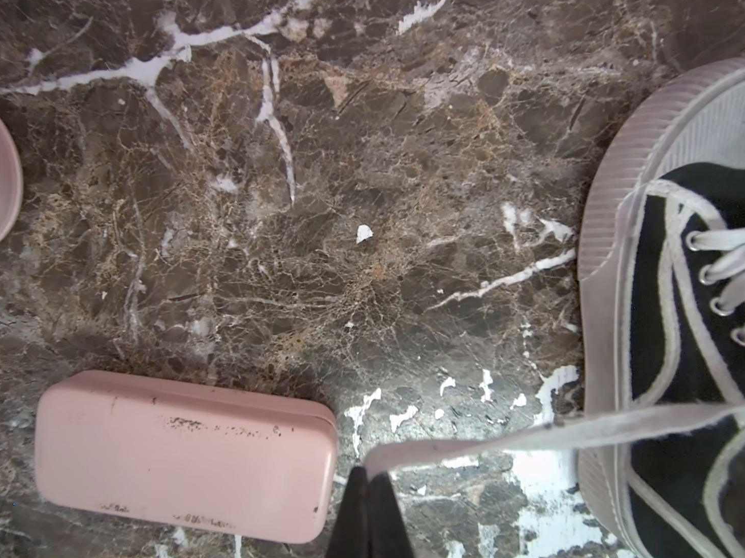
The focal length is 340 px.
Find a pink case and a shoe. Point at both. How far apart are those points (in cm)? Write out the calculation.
Pink case: at (147, 448), depth: about 18.5 cm
Shoe: at (675, 296), depth: about 15.8 cm
Gap in the image plane: about 27.4 cm
Depth gap = 18.5 - 15.8 = 2.7 cm
Total distance = sqrt(gap in the image plane^2 + depth gap^2) = sqrt(27.4^2 + 2.7^2) = 27.5 cm
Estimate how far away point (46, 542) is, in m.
0.230
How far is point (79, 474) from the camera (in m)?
0.187
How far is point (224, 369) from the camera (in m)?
0.211
